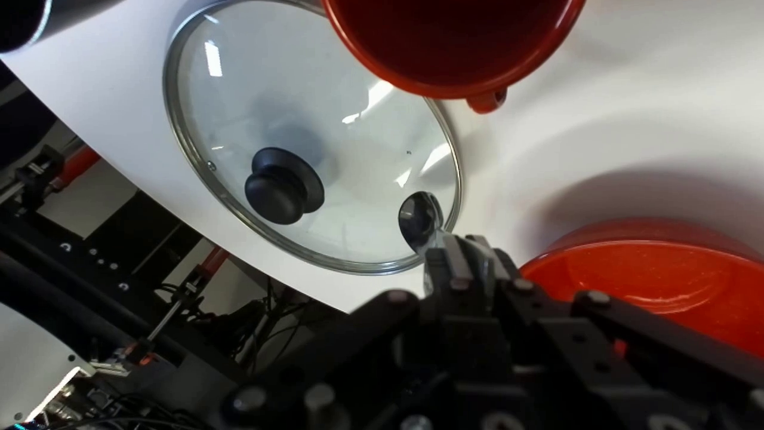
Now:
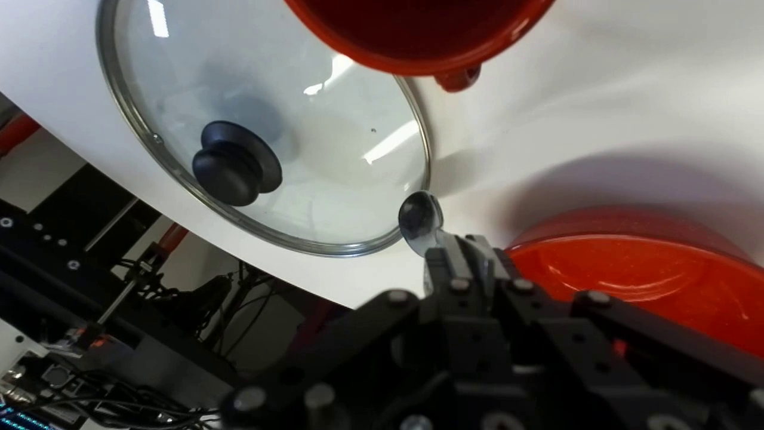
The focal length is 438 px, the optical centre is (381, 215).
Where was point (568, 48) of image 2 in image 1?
[586, 73]
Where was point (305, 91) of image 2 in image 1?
[344, 120]
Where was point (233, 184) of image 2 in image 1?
[281, 204]
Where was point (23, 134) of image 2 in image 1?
[83, 166]
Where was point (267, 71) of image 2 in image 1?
[311, 102]
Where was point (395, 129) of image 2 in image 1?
[429, 150]
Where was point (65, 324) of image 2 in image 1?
[113, 344]
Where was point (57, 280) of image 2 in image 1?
[110, 300]
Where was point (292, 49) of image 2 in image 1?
[335, 82]
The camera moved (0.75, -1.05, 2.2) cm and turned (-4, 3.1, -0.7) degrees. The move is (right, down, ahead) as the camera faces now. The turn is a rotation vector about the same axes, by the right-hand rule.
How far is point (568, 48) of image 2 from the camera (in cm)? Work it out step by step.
In image 1: (586, 73)
Lens distortion: small
Without the rotation = (586, 73) rotated by (4, -3.1, 0.7) degrees = (564, 45)
Disparity in x = 564 - 568 = -4 px, too small to triangulate
Depth ~ 20.6 cm
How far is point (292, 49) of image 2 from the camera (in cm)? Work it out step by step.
In image 1: (335, 82)
Lens distortion: small
Without the rotation = (335, 82) rotated by (4, -3.1, 0.7) degrees = (311, 46)
Disparity in x = 311 - 292 = 19 px
Pixels from centre = 311 - 381 = -70 px
Depth = (focal length * move right - pixels from centre * move ahead) / disparity = (438 * 0.75 - (-70) * 2.2) / 19 = (328.5 - (-154)) / 19 = 482.5 / 19 = 25.4 cm
